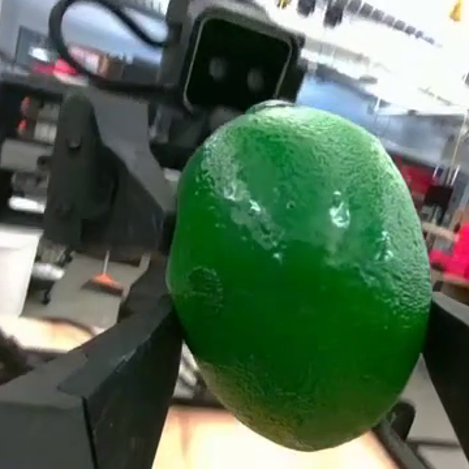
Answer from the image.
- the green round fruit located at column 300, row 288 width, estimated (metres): 0.055
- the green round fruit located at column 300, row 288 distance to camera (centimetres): 8.1
